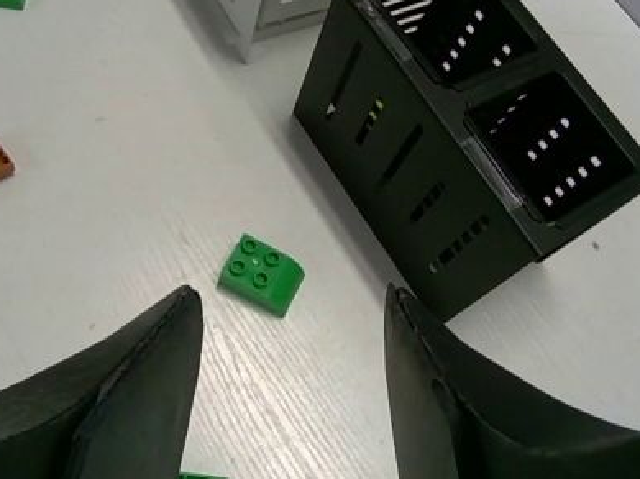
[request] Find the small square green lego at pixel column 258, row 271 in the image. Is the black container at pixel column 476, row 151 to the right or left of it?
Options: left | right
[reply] right
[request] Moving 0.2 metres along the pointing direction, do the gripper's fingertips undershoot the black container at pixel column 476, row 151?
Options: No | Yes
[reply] No
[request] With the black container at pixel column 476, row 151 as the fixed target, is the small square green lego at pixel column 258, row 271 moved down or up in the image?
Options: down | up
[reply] up
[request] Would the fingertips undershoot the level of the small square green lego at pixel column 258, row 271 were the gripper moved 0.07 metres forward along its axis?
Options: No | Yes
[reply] Yes
